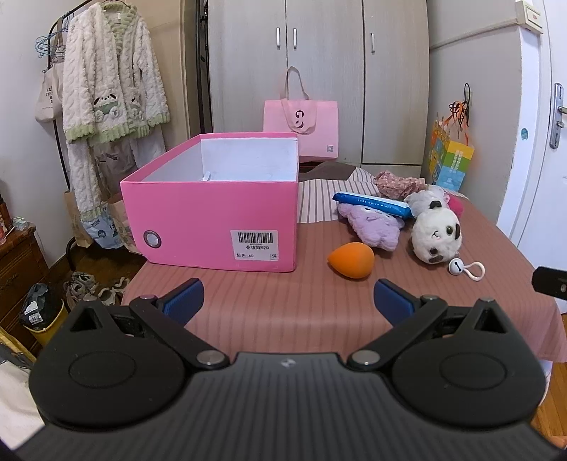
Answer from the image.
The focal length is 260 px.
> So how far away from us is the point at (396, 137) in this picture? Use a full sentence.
The depth of the point at (396, 137) is 46.0 in.
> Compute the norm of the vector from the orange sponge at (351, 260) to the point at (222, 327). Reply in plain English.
Straight-line distance, the orange sponge at (351, 260) to the point at (222, 327): 5.9 in.
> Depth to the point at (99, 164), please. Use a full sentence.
The camera depth at the point at (99, 164) is 50.1 in.
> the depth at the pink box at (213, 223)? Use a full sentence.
Seen from the camera, the pink box at (213, 223) lies at a depth of 10.6 in.
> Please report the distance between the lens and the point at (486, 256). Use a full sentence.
The distance from the camera to the point at (486, 256) is 12.1 in.
